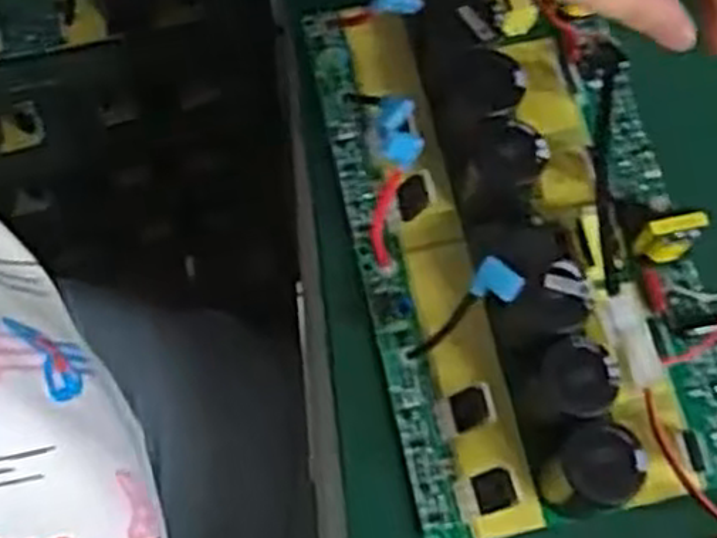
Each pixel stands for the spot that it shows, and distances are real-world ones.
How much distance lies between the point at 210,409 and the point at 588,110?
0.994 feet

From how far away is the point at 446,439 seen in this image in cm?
40.0

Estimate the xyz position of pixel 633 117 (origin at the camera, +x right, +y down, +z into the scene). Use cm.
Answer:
(12.3, -6.8, 44.4)

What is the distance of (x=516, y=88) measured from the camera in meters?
0.396

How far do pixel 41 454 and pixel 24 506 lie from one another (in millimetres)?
14

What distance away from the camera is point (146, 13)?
0.681 meters

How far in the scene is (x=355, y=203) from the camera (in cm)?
43.2

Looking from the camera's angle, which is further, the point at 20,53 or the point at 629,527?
the point at 20,53

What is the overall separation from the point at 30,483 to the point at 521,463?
0.641ft

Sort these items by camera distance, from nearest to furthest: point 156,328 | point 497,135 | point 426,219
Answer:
point 497,135 → point 426,219 → point 156,328

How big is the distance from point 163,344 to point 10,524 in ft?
1.144

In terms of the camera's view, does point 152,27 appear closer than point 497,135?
No

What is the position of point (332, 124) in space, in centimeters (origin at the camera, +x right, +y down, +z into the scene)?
(-1.2, -6.5, 44.5)

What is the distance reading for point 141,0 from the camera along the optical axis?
2.219 ft

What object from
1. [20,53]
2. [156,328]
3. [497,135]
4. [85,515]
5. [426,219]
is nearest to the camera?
[85,515]

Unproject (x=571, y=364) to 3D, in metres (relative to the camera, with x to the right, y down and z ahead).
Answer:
(0.076, 0.034, 0.359)

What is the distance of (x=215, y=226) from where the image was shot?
3.228 ft

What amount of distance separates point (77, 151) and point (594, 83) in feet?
1.619

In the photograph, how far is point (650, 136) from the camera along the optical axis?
1.457ft

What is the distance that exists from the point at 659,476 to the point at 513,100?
159 millimetres

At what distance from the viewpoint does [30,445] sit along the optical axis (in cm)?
27.3

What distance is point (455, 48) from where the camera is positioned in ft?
1.324

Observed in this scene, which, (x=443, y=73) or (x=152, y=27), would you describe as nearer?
(x=443, y=73)
